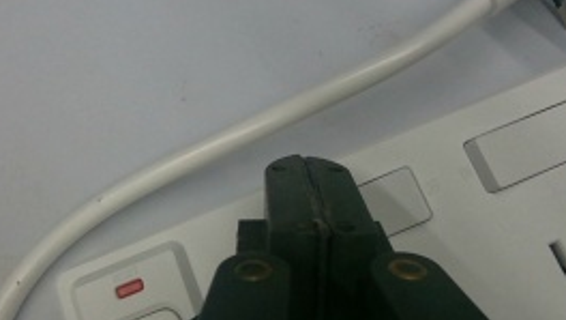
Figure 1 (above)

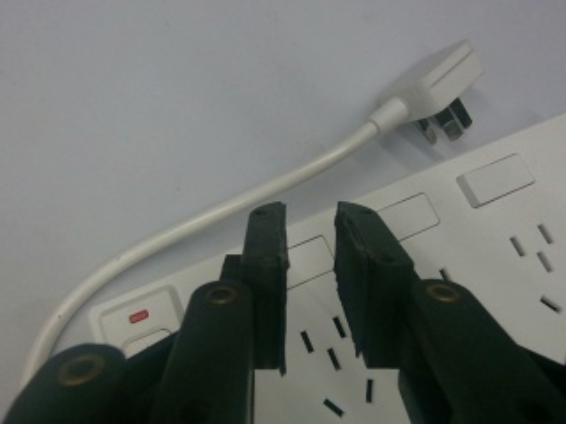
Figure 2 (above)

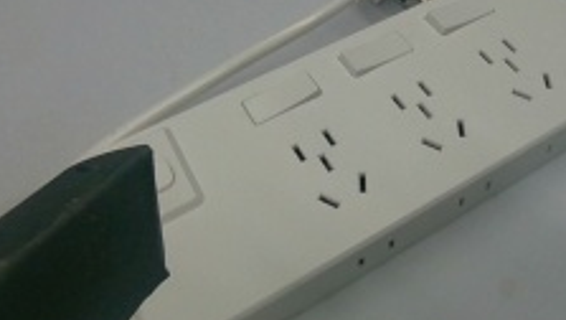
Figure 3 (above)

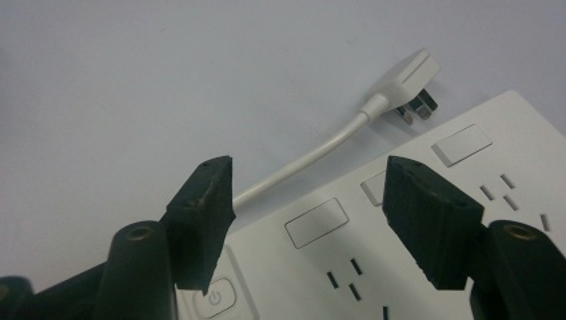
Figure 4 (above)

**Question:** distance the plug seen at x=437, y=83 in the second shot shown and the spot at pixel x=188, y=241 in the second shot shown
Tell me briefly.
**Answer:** It's about 123mm.

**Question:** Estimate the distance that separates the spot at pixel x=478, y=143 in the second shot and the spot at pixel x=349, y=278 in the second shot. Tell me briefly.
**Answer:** approx 132mm

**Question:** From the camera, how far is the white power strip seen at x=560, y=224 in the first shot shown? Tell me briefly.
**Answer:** Its depth is about 111mm.

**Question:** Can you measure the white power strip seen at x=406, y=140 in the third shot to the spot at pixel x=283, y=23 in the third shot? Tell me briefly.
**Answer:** Roughly 108mm in a straight line.

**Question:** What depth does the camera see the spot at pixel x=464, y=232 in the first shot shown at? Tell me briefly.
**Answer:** About 111mm from the camera.

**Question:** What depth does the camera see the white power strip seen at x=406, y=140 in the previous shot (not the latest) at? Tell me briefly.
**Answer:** Estimated at 201mm.

